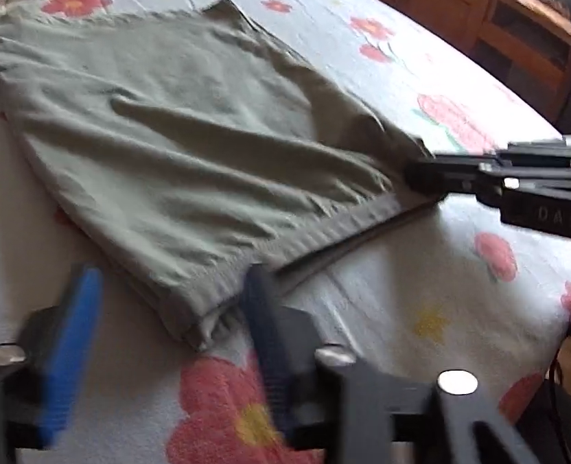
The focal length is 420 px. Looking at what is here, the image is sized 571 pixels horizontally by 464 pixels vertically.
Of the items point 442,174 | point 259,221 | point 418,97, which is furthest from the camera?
point 418,97

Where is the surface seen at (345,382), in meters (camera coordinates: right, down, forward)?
(0.012, 0.028, 0.076)

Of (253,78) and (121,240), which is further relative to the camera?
(253,78)

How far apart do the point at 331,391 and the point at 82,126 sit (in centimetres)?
18.6

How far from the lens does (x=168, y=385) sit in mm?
142

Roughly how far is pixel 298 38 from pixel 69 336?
334 mm

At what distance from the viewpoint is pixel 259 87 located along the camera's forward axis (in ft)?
0.881

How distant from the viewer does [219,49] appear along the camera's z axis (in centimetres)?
29.1

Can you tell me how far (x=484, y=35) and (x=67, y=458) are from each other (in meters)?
1.436

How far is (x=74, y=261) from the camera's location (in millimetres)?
161

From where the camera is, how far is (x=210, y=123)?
22.2 centimetres

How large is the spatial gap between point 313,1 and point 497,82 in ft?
0.739

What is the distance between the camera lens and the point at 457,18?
1198 millimetres

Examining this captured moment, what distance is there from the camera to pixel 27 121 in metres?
0.193

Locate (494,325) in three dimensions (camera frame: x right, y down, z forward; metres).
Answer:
(0.110, 0.049, 0.196)

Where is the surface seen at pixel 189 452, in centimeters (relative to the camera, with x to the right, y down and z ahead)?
(-2.8, 7.6, 12.9)

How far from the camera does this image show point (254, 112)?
0.250 meters

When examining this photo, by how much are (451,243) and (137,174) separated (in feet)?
0.563

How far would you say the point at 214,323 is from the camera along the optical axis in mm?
155

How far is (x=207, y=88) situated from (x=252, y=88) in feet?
0.098

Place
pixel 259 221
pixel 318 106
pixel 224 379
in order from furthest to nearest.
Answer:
pixel 318 106
pixel 259 221
pixel 224 379

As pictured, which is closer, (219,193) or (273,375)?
(273,375)
